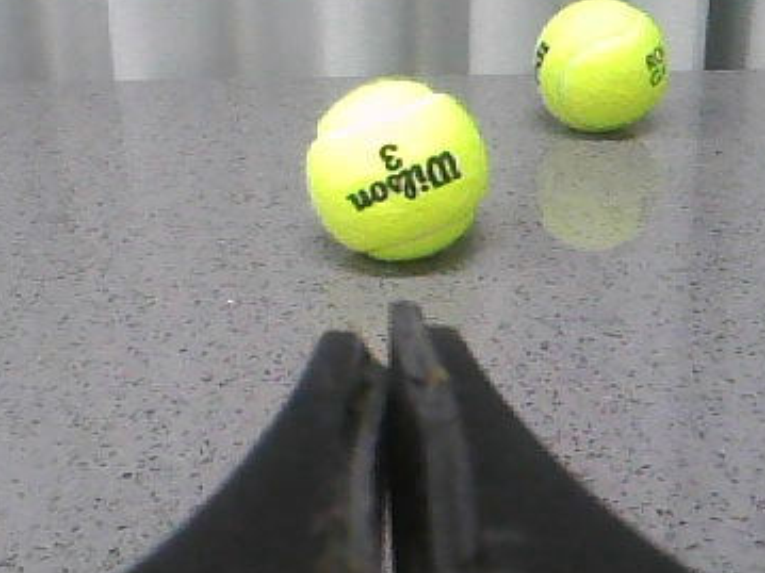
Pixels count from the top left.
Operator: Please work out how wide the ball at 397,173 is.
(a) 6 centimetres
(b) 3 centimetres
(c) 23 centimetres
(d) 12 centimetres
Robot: a
